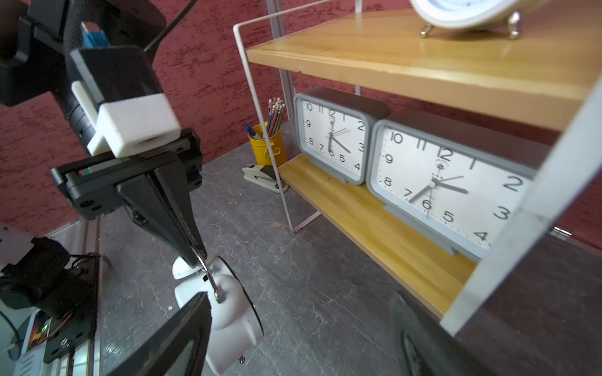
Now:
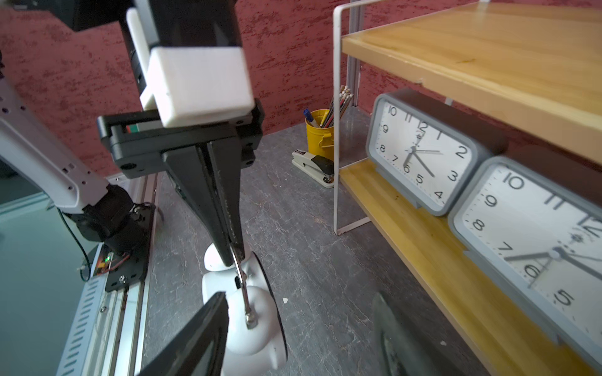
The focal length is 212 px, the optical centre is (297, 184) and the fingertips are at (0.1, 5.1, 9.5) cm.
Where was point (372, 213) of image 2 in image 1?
[313, 199]
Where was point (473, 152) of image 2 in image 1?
[365, 122]
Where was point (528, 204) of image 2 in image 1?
[409, 152]
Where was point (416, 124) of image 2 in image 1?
[327, 113]
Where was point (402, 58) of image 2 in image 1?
[285, 55]
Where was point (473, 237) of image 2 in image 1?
[387, 193]
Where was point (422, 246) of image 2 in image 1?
[353, 213]
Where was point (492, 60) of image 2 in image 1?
[344, 46]
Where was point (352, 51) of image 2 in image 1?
[255, 58]
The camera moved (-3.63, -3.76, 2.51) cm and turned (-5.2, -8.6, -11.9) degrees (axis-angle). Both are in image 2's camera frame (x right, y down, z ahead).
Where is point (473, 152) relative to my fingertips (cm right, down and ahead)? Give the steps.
Match in image 1: (365, 122)
Lens distortion: small
Without the rotation = (365, 122) rotated by (5.2, 8.6, 11.9) degrees = (420, 116)
Shift in x = 420 − 473 = -53 px
Pixels from centre = 420 − 297 = 123 px
Depth = (focal length × move right − pixels from centre × move ahead) / shift = (212 × (-3.63) − 123 × 2.51) / (-53) = (-769.56 − 308.73) / (-53) = -1078.29 / (-53) = 20.3 cm
Right of the camera ≈ 16.9 cm
Down from the camera ≈ -2.9 cm
Offset = (right, down, depth) − fingertips = (16.9, -2.9, 20.3) − (0.1, 5.1, 9.5) = (16.8, -8.0, 10.8) cm
Between the fingers? no
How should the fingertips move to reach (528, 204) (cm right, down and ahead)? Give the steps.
Match in image 1: (409, 152)
Lens distortion: small
Without the rotation = (409, 152) rotated by (5.2, 8.6, 11.9) degrees = (462, 158)
Shift in x = 462 − 528 = -66 px
Pixels from centre = 462 − 297 = 165 px
Depth = (focal length × move right − pixels from centre × move ahead) / shift = (212 × (-3.63) − 165 × 2.51) / (-66) = (-769.56 − 414.15) / (-66) = -1183.71 / (-66) = 17.9 cm
Right of the camera = (x − centre x) × depth / focal length = (528 − 297) × 17.9 / 212 = 19.5 cm
Down from the camera = (y − centre y) × depth / focal length = (204 − 184) × 17.9 / 212 = 1.7 cm
Offset = (right, down, depth) − fingertips = (19.5, 1.7, 17.9) − (0.1, 5.1, 9.5) = (19.4, -3.4, 8.4) cm
Between the fingers? no
